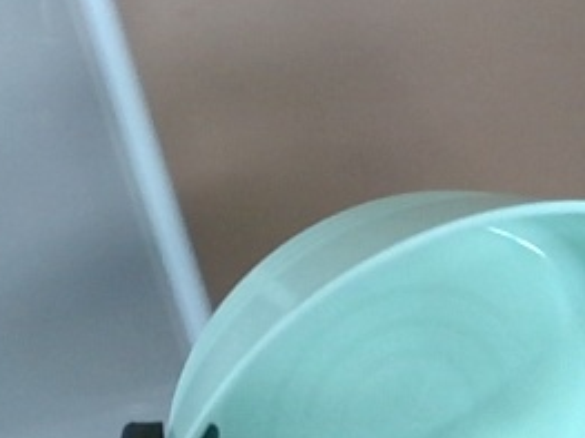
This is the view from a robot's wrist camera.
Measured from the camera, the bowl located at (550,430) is 20 cm away.
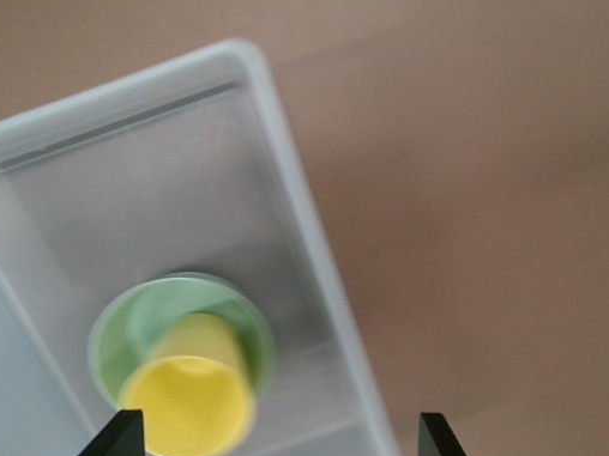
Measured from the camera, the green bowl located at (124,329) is 36 cm away.
